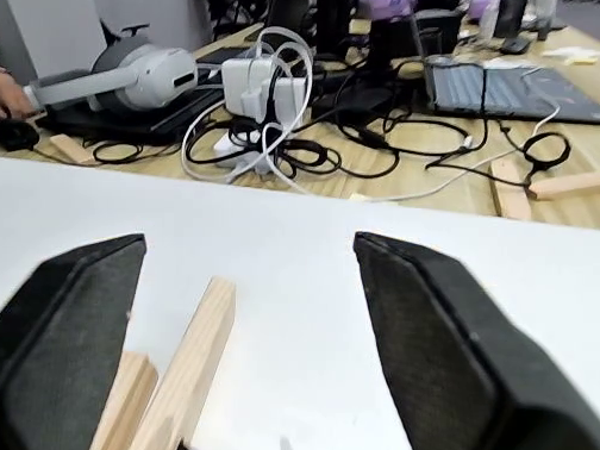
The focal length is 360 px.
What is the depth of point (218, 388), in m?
0.218
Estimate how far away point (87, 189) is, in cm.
42.7
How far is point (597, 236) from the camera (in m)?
0.303
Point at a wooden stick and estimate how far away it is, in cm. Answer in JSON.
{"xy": [180, 398], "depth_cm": 18.9}
